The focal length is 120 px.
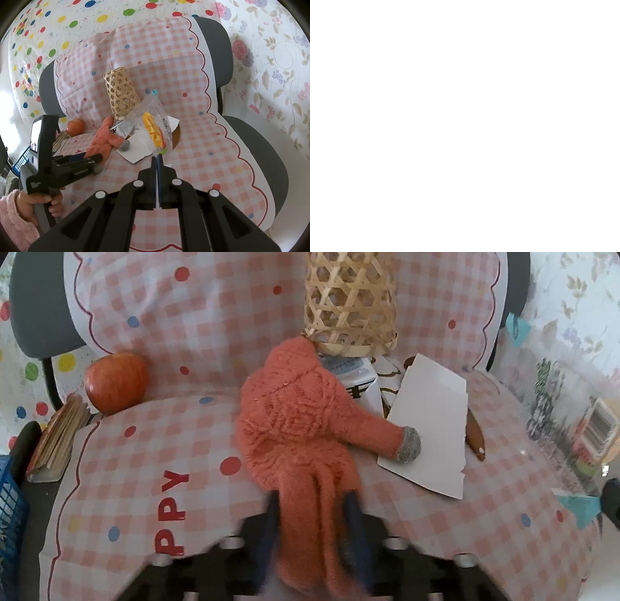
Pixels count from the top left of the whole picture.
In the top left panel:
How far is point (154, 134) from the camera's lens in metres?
0.129

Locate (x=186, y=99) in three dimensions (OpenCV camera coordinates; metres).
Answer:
(0.101, -0.097, 0.358)

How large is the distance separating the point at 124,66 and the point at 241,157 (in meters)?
0.378

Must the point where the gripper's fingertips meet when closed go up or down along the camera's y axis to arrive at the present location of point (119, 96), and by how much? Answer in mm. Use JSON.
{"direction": "up", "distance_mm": 123}

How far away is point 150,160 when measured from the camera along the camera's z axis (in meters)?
0.237

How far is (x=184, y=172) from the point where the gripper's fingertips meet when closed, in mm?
98

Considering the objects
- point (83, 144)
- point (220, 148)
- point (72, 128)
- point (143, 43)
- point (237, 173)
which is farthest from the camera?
point (72, 128)

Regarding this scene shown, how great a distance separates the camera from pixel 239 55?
374 millimetres

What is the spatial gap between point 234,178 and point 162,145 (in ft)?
0.491

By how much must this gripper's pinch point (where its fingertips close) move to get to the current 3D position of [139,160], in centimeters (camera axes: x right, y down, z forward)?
(-3.3, 2.3, 10.8)

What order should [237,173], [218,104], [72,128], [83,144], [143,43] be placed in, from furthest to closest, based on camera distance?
1. [72,128]
2. [218,104]
3. [83,144]
4. [143,43]
5. [237,173]

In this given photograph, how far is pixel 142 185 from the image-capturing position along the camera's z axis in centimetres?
7.5

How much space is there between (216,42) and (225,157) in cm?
33.7

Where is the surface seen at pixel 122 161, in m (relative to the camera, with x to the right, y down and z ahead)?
(-0.067, 0.064, 0.241)

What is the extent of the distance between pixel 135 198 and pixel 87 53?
42.1cm

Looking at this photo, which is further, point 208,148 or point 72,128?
point 72,128

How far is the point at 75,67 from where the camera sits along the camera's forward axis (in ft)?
1.003

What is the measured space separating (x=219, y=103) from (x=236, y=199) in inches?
12.32

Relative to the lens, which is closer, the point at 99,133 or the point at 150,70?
the point at 99,133

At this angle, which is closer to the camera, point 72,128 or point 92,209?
point 92,209

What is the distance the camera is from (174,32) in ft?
0.875

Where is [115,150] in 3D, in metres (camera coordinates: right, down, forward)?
(-0.093, 0.045, 0.271)

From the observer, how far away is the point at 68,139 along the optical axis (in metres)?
0.376

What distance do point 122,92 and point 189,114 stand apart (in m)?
0.218

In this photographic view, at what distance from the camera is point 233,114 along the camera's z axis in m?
0.577

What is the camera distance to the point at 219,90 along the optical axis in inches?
13.12

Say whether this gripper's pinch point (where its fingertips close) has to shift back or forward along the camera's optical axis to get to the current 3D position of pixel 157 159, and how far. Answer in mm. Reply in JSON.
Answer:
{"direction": "back", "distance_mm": 18}
